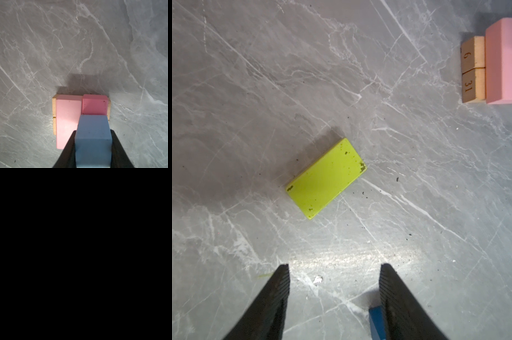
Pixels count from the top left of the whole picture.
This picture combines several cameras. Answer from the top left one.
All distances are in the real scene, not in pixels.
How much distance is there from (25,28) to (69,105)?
0.104 metres

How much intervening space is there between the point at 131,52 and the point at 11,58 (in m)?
0.158

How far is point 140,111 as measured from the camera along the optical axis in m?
0.131

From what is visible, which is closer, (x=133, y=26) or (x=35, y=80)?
(x=133, y=26)

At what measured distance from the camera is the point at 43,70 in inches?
5.24

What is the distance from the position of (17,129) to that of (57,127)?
8.4 cm

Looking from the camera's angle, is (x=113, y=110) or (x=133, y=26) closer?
(x=133, y=26)

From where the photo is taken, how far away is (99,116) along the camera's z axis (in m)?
0.101

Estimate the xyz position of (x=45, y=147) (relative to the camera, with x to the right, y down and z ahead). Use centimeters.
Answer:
(-6.0, 9.4, 15.9)

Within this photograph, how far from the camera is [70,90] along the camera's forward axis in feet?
0.443

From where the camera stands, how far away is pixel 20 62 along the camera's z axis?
0.440ft

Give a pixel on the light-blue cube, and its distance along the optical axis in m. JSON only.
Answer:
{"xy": [93, 139], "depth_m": 0.075}

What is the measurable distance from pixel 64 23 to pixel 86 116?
10.7 cm

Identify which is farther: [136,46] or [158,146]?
[158,146]

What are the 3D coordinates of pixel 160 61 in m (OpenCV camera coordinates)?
(0.102, -0.028, 0.114)

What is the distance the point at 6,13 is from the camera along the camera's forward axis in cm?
12.3

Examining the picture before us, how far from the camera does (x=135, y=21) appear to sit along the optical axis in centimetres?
10.8

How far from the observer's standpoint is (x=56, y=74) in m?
0.132
